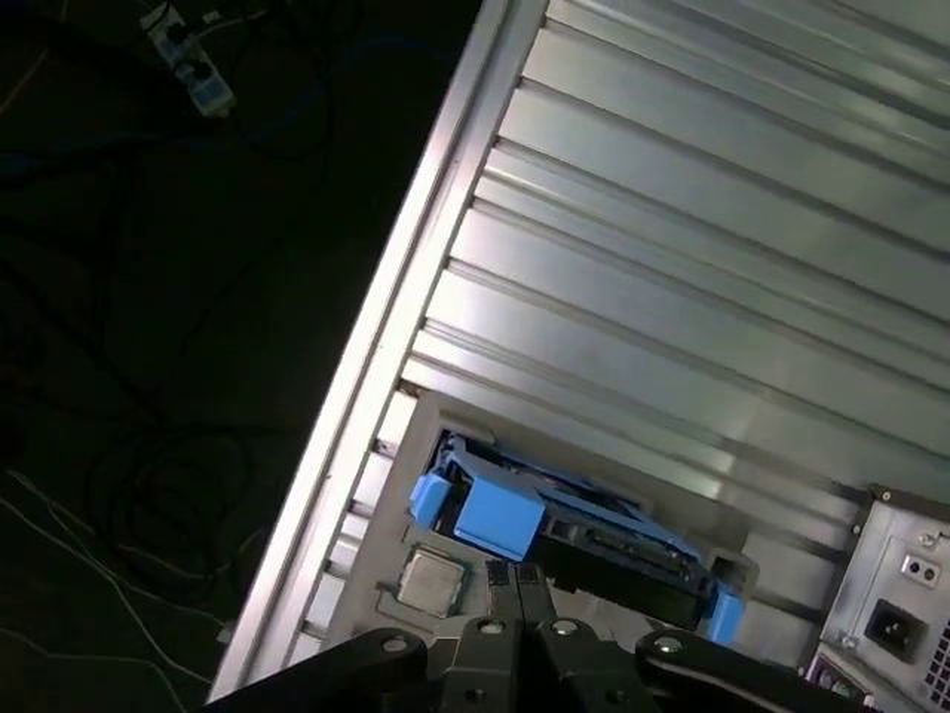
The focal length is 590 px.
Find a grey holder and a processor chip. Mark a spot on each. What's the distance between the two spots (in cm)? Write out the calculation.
Grey holder: pixel (388, 525), depth ≈ 34.8 cm
Processor chip: pixel (431, 581), depth ≈ 33.7 cm
Gap in the image plane ≈ 4.0 cm
Depth gap = 34.8 − 33.7 = 1.1 cm
Total distance = √(gap in the image plane² + depth gap²) = √(4.0² + 1.1²) = 4.1 cm
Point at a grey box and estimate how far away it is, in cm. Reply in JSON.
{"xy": [897, 594], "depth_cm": 33.0}
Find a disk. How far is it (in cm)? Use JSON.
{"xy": [609, 538], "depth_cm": 20.7}
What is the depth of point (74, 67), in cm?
112.9
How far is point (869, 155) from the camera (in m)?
0.36
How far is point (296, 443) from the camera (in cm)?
117.6
